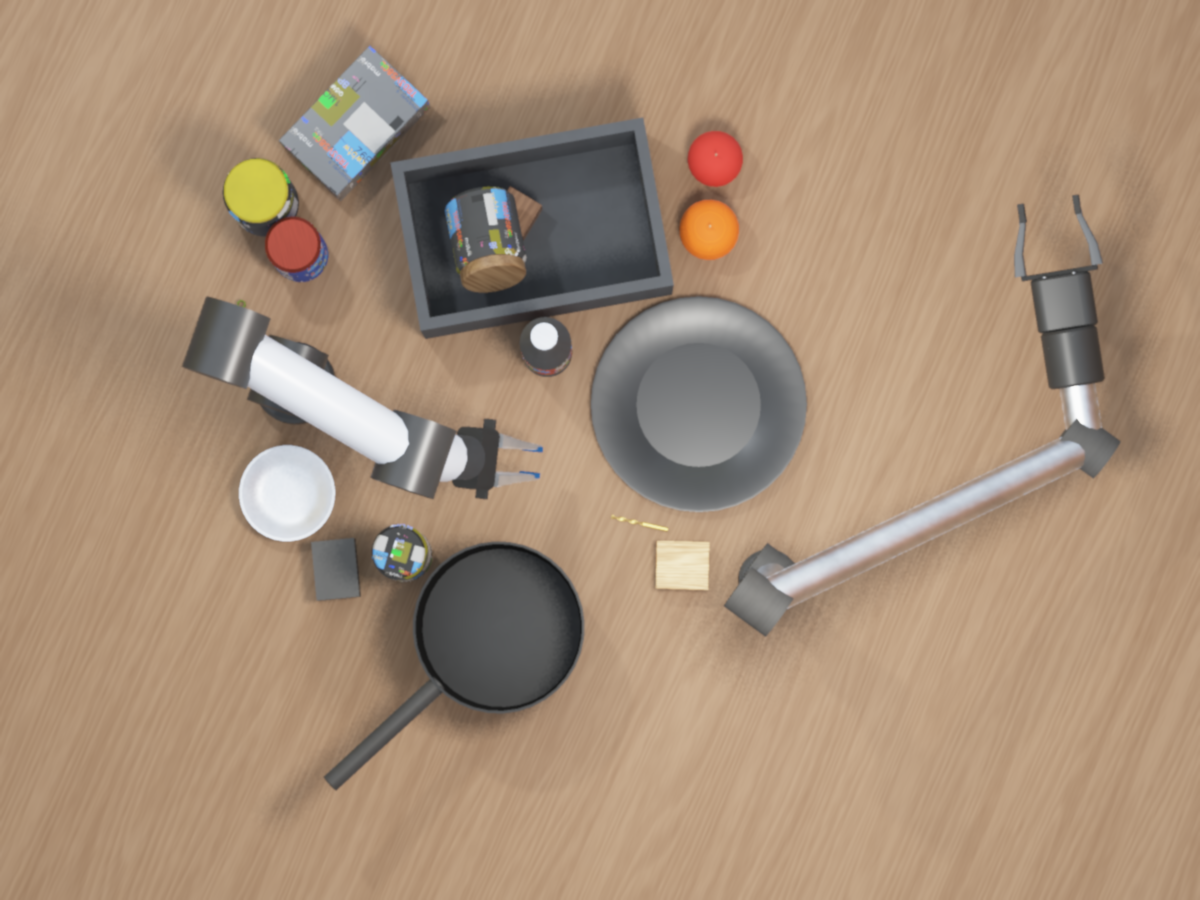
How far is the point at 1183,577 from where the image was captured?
4502mm

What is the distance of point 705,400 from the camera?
14.797 ft

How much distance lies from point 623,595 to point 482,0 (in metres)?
0.735

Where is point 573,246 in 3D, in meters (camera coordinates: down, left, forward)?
(-0.244, 0.032, 4.521)

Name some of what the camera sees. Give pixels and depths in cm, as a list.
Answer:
- block [682, 565]: 447.2 cm
- bottle [546, 347]: 428.6 cm

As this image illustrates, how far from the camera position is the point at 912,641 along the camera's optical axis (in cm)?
449.9

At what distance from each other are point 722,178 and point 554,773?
734mm

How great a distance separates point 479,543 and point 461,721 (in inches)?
9.43

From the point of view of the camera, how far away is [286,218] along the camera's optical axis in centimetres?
440.7

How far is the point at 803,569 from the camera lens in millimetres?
4221

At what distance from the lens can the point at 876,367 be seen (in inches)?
177.79

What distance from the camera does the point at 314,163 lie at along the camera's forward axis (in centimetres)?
446.9

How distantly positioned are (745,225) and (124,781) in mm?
994

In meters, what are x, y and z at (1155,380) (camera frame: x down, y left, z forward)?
(-0.083, -0.664, 4.514)

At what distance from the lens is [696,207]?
4.472 m
